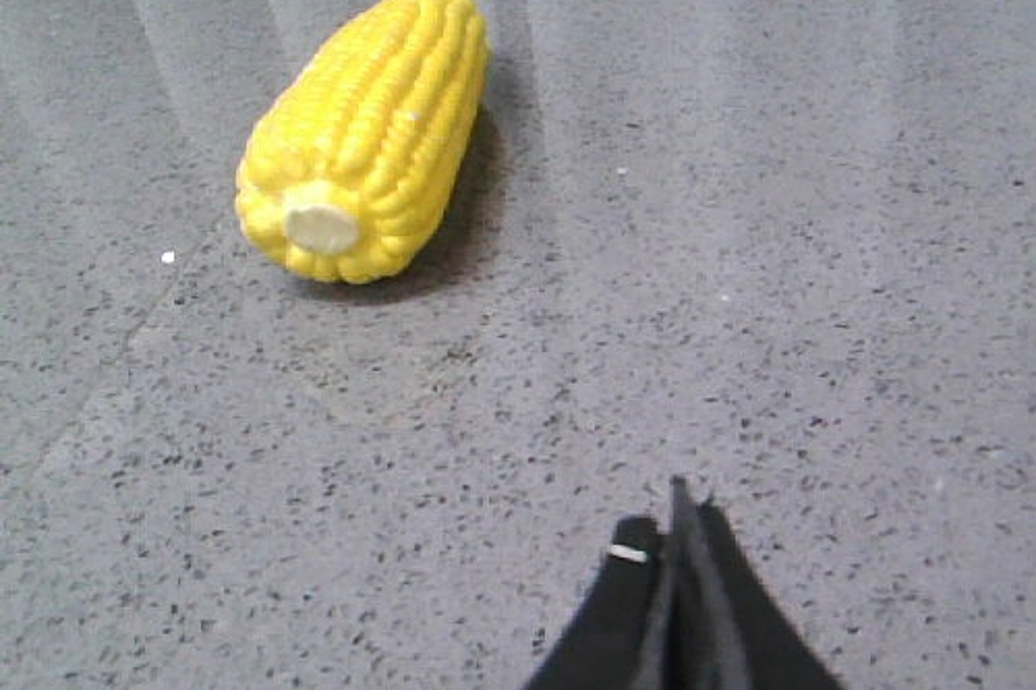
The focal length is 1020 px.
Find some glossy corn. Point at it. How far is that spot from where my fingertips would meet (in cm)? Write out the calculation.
Where the fingertips would meet: at (682, 591), depth: about 11.7 cm
Glossy corn: at (369, 129), depth: about 25.0 cm
Forward = object depth - fingertip depth = 25.0 - 11.7 = 13.3 cm
Right of the fingertips: about -7.3 cm
Down from the fingertips: about -7.6 cm
Distance = sqrt(forward^2 + right^2 + down^2) = sqrt(13.3^2 + (-7.3)^2 + (-7.6)^2) = 17.0 cm
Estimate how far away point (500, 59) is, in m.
0.41
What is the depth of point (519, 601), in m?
0.18
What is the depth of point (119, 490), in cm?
21.1
